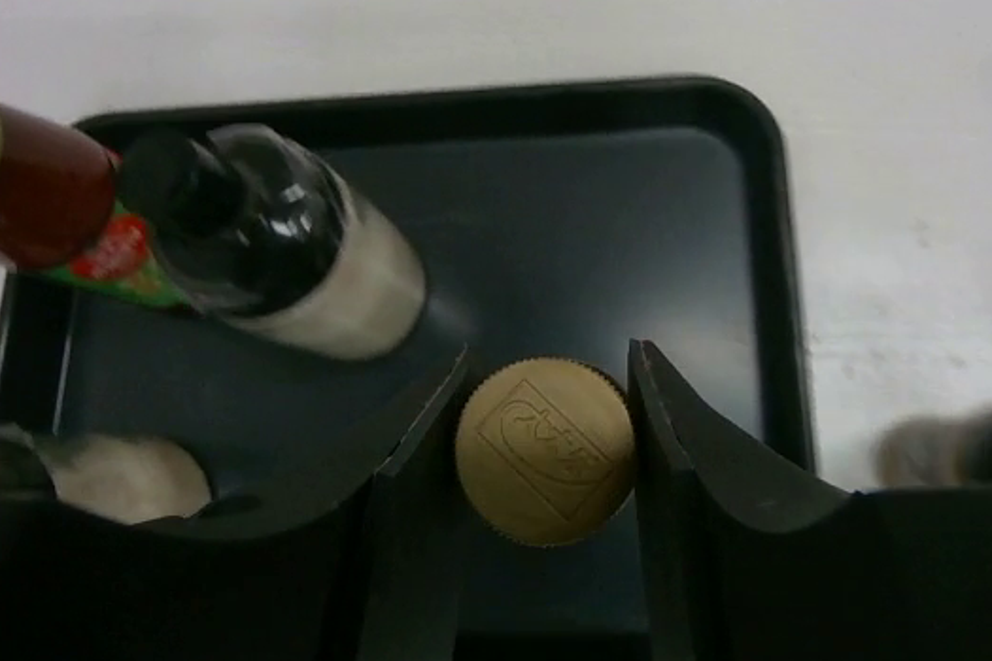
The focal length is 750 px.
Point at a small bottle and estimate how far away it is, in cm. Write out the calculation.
Position in the image: (271, 248)
Endpoints: (205, 312), (331, 170)
Apparent span = √((331 - 205)² + (312 - 170)²) = 190 px
True span ≈ 5.9 cm
Depth = focal length × true span / apparent span = 750 × 5.9 / 190 = 23.3 cm
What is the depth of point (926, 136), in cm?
33.1
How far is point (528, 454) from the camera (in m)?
0.11
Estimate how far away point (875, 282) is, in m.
0.32
